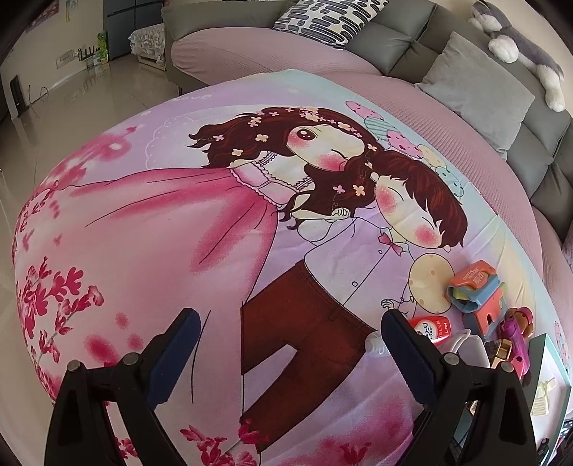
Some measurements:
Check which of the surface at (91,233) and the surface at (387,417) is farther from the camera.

surface at (91,233)

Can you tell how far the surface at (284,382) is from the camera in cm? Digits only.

11.5

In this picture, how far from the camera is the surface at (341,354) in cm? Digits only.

13.0

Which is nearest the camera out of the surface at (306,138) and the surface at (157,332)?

surface at (157,332)

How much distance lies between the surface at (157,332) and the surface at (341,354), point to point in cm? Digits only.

11.7

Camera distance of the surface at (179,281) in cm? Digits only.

13.3

